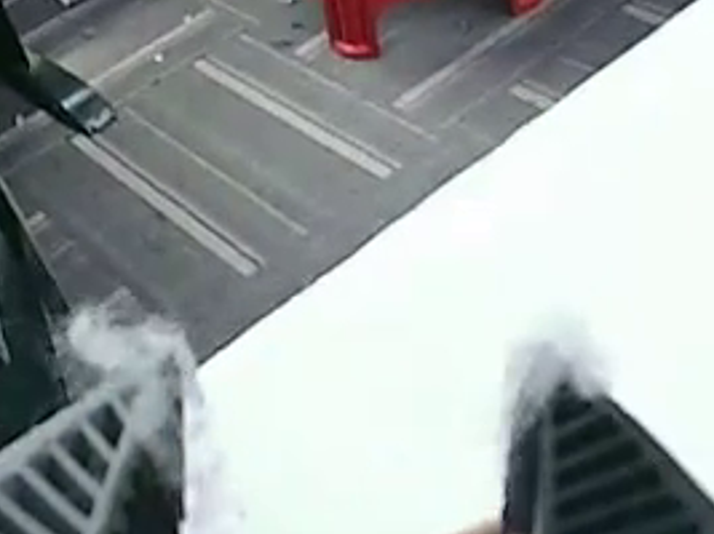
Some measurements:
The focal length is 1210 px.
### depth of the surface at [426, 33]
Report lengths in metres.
That's 1.681 metres.

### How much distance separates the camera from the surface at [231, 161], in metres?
The surface at [231, 161] sits about 1.570 metres away.

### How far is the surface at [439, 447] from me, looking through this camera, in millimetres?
393 millimetres or so.

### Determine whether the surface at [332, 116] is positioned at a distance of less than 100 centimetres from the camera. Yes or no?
no

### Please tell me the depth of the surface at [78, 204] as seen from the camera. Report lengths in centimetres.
Estimated at 156.0 centimetres.

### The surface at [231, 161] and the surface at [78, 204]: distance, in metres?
The distance is about 0.208 metres.

